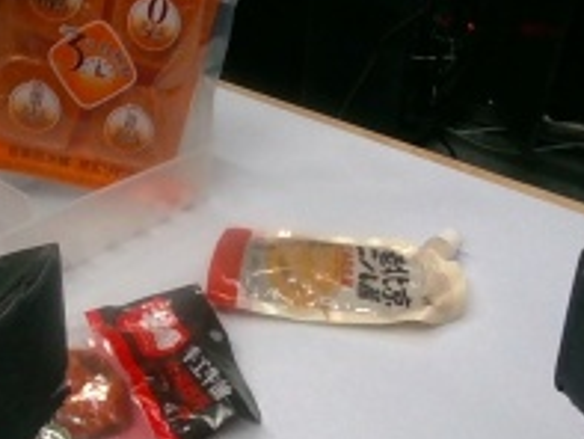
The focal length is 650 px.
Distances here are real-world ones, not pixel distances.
The point at (389, 241) lies at a distance from the point at (484, 111) of about 76 in.
Between the point at (48, 60) and the point at (312, 25), the distance is 55 in.
The camera is separated from the point at (48, 60) by 17 in.
Between the point at (484, 111) and the point at (37, 60), the lens is nearest to the point at (37, 60).
The point at (37, 60) and the point at (102, 182) are 4 in apart.
The point at (312, 25) appears at a camera distance of 69 in.
Along the camera's viewing axis, the point at (389, 241) is 18 in out.
The point at (152, 31) appears at a camera distance of 18 in.
